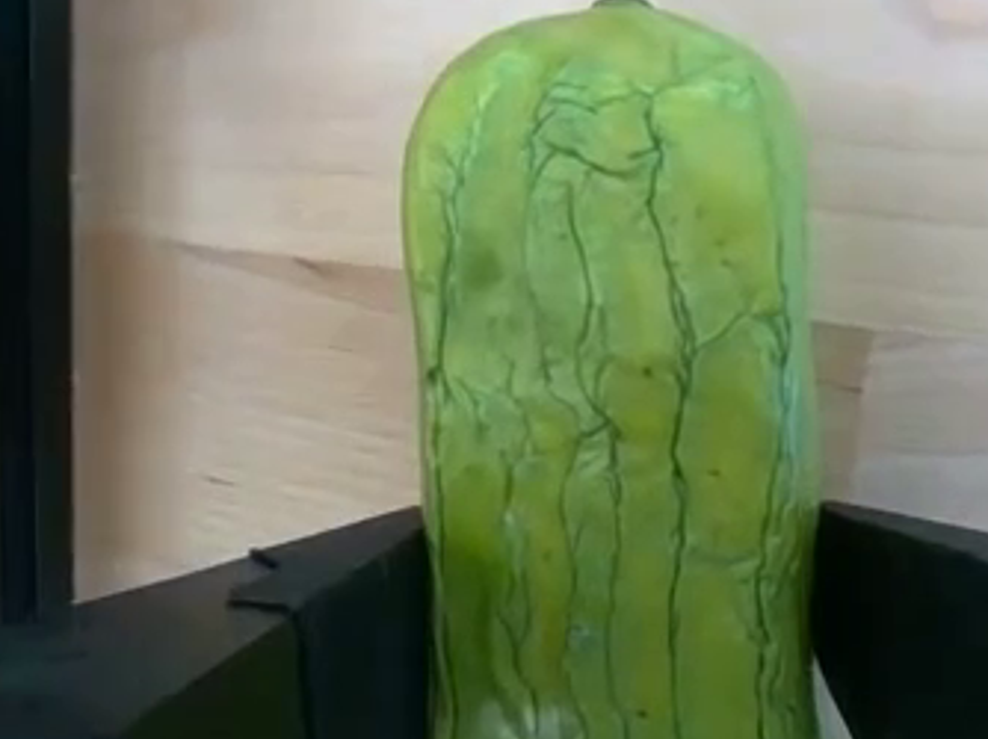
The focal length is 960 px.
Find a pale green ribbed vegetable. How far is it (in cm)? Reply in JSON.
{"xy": [607, 208], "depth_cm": 8.3}
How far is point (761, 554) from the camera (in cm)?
8.6
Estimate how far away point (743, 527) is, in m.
0.09
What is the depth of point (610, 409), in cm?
8.5
